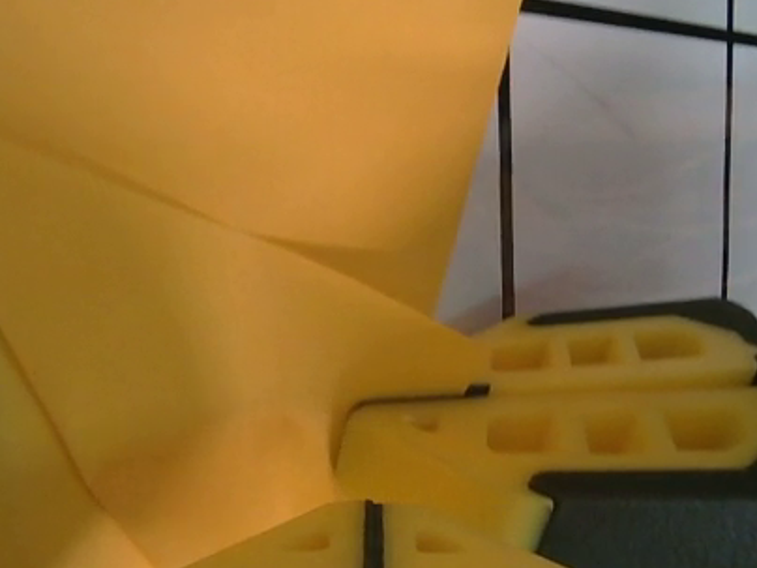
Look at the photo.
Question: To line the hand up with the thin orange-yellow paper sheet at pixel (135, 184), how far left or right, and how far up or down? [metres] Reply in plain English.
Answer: 0.032 meters to the left and 0.038 meters up should do it.

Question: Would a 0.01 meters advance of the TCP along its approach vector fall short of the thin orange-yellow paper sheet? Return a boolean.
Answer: true

